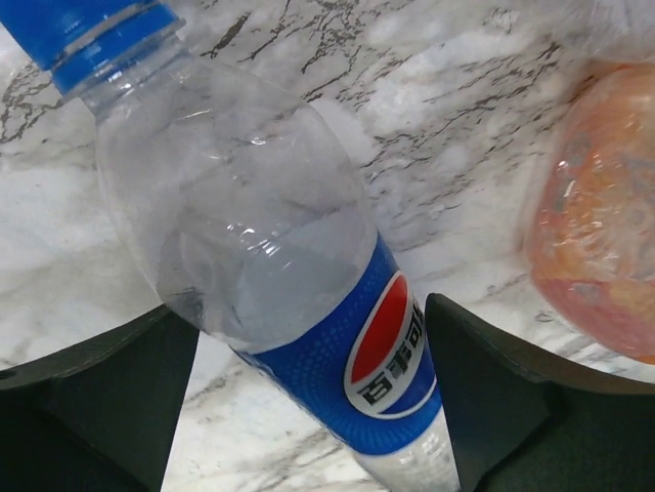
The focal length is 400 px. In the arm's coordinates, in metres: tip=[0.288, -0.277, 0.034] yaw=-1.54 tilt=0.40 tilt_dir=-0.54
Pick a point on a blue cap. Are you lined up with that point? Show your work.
Blue cap: at (46, 26)
Going straight down, the gripper lands at: (312, 301)
Gap right in the picture: about -0.055 m
Gap up in the picture: about 0.091 m
Picture right, in the arm's axes = (cos(yaw), sin(yaw)) = (cos(-1.54), sin(-1.54)) = (0.031, -1.000)
Picture up, in the arm's axes = (-sin(yaw), cos(yaw)) = (1.000, 0.031)
Move = gap right * picture right + gap up * picture up = -0.055 * (0.031, -1.000) + 0.091 * (1.000, 0.031) = (0.089, 0.058) m
Goal = tip + move = (0.288, -0.277) + (0.089, 0.058) = (0.377, -0.219) m
Length of the move = sqrt(0.089^2 + 0.058^2) = 0.106 m
Lined up (within 0.02 m)? 0.106 >= 0.02, so no
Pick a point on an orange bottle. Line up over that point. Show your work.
Orange bottle: at (590, 243)
Going straight down, the gripper lands at: (312, 301)
Gap right in the picture: about 0.101 m
Gap up in the picture: about 0.021 m
Picture right, in the arm's axes = (cos(yaw), sin(yaw)) = (cos(-1.54), sin(-1.54)) = (0.031, -1.000)
Picture up, in the arm's axes = (-sin(yaw), cos(yaw)) = (1.000, 0.031)
Move = gap right * picture right + gap up * picture up = 0.101 * (0.031, -1.000) + 0.021 * (1.000, 0.031) = (0.024, -0.100) m
Goal = tip + move = (0.288, -0.277) + (0.024, -0.100) = (0.312, -0.377) m
Length of the move = sqrt(0.024^2 + (-0.100)^2) = 0.103 m
Lined up before the move (within 0.02 m)? 0.103 >= 0.02, so no
